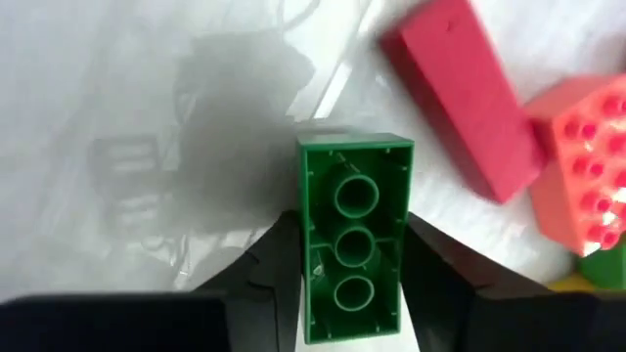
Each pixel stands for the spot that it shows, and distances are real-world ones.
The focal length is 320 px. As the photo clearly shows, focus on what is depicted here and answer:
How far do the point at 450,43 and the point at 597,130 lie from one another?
0.064 metres

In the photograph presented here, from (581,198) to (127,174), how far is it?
15.8 cm

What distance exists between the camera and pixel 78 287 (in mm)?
103

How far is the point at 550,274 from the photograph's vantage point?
0.507ft

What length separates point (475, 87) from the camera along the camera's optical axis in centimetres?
10.0

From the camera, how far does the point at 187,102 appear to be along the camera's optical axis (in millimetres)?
97

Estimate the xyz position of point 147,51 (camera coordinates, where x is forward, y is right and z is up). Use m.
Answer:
(0.091, -0.048, 0.036)

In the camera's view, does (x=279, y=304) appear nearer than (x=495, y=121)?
Yes

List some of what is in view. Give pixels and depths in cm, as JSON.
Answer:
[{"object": "orange block", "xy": [587, 147], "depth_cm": 11.1}, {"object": "green block", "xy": [354, 235], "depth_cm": 9.9}, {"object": "red bar", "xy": [460, 93], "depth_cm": 9.9}]

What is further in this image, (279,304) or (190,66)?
(190,66)

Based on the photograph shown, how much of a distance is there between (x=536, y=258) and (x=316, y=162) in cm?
12.5

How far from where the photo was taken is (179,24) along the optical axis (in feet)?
0.298

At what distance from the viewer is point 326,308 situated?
10.5 cm

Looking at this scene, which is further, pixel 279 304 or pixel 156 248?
pixel 156 248

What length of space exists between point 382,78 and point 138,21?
7.6 centimetres

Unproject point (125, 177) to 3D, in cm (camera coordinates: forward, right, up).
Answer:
(9.8, -5.8, 0.0)

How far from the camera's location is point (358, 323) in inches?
4.04

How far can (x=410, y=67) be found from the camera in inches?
3.90
